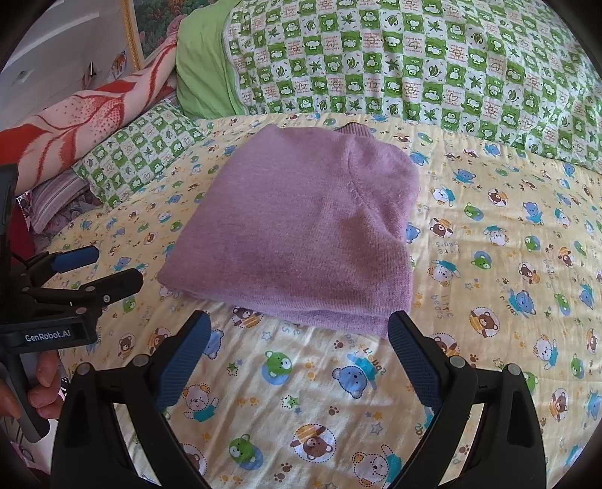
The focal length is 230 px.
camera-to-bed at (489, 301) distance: 15.5 cm
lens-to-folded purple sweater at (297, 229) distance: 18.1 cm
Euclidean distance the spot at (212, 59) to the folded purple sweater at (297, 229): 58.9 cm
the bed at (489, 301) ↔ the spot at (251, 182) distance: 26.8 cm
